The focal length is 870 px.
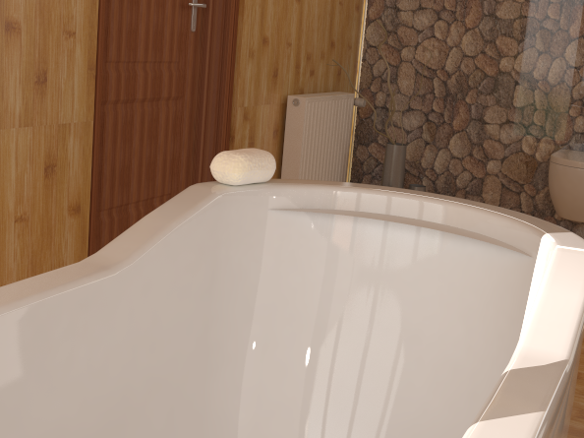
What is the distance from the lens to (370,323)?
203 cm

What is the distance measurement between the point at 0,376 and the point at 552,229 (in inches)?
41.9

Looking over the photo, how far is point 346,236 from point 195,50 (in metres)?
2.08

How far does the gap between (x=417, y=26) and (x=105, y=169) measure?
93.7 inches

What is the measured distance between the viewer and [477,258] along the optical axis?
6.22 feet

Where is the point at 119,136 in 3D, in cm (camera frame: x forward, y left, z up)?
(350, 68, 33)

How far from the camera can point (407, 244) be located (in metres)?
2.00

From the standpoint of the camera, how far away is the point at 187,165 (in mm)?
3985

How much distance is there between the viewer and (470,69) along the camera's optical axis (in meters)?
4.98

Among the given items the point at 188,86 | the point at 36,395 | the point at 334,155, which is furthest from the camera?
the point at 334,155

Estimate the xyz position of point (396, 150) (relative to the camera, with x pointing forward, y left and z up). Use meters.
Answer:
(4.82, -0.58, 0.38)

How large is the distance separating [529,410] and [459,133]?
409cm

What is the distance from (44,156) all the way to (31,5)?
482mm

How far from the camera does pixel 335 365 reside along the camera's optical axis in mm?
2028

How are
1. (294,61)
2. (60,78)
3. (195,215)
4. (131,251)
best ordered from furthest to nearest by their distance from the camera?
1. (294,61)
2. (60,78)
3. (195,215)
4. (131,251)

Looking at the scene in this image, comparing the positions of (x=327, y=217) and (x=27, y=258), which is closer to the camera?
(x=327, y=217)

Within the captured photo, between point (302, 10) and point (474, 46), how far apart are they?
1.13 meters

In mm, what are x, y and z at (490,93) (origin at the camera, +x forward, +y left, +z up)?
(4956, -1144, 721)

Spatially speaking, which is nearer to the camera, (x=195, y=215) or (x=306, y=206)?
(x=195, y=215)

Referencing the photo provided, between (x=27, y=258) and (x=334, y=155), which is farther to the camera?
(x=334, y=155)

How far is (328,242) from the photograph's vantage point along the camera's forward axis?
6.65 feet

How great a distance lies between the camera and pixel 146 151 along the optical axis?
12.1 ft

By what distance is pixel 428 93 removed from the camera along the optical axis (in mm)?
5113
